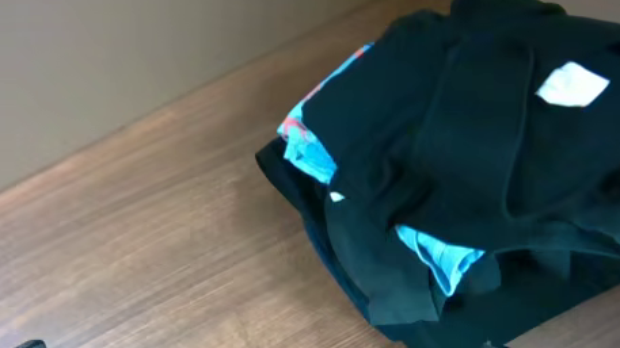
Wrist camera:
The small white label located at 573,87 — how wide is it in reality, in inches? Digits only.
1.1
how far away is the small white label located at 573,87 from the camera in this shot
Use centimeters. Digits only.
26.7
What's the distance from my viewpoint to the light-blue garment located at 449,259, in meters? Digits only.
0.314
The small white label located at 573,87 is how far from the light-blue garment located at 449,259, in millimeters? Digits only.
134
